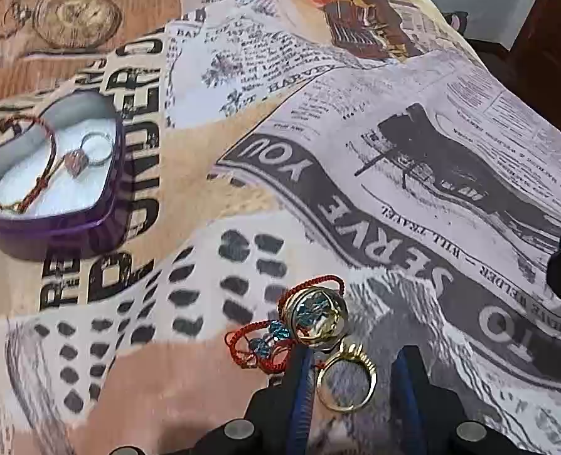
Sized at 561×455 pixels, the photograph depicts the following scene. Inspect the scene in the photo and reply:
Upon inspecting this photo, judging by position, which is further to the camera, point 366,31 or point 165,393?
point 366,31

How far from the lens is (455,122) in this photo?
0.26m

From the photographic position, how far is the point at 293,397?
0.297 feet

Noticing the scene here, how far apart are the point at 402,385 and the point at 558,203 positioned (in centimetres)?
20.3

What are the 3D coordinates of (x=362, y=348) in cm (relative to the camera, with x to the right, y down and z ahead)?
(2.7, 4.0, 12.2)

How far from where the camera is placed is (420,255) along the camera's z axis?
150mm

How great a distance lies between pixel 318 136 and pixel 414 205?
0.190 feet

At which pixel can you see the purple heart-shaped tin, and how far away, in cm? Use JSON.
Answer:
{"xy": [49, 184], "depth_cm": 18.1}

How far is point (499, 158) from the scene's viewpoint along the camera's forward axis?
0.779 ft

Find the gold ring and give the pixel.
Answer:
(346, 376)

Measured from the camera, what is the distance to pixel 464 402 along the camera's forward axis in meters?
0.10

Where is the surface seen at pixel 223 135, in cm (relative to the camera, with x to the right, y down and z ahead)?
(-3.6, -5.5, 22.6)

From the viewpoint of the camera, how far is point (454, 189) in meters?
0.19

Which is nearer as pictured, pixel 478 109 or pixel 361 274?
pixel 361 274

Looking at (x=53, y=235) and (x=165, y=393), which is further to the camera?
(x=53, y=235)

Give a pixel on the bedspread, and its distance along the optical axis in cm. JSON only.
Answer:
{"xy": [482, 159], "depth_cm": 22.4}

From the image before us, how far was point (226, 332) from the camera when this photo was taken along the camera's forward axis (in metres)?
0.12

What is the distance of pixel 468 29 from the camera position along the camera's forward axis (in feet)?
5.55

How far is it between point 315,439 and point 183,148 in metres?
0.18

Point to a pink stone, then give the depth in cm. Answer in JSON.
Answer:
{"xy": [74, 164], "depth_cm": 18.7}

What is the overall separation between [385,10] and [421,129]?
1.203ft
